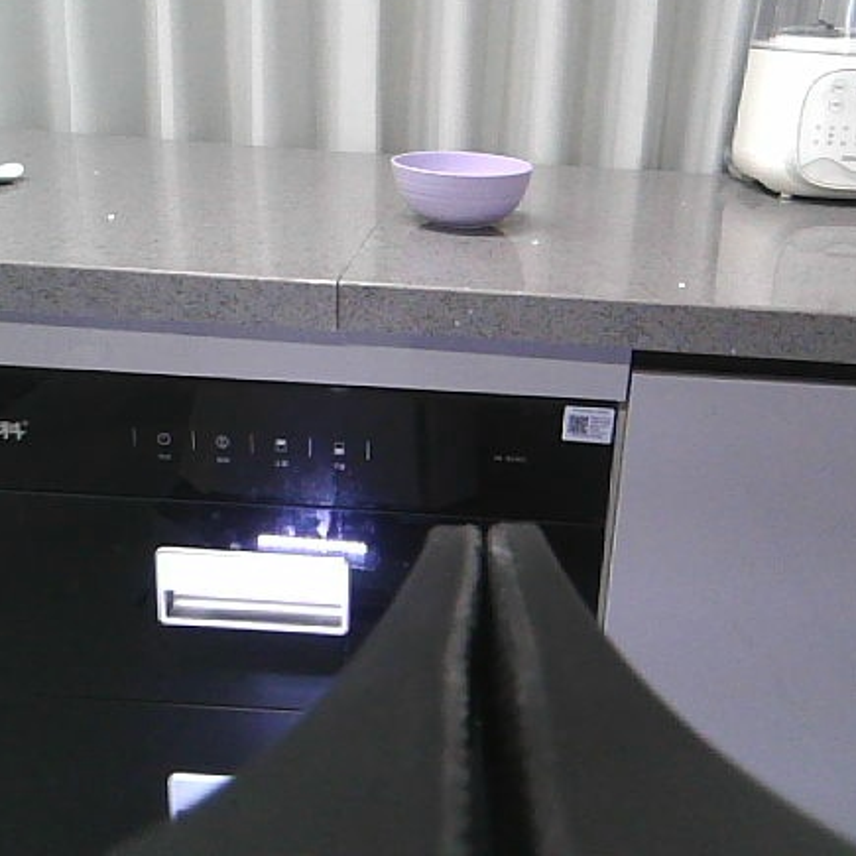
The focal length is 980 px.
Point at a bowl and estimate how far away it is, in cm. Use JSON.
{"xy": [455, 187], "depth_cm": 87.7}
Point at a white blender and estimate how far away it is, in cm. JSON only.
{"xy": [835, 109], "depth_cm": 108.9}
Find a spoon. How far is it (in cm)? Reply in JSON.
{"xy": [8, 172], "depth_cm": 101.0}
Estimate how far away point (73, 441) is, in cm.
80.5
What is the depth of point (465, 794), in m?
0.066
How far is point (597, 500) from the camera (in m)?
0.810
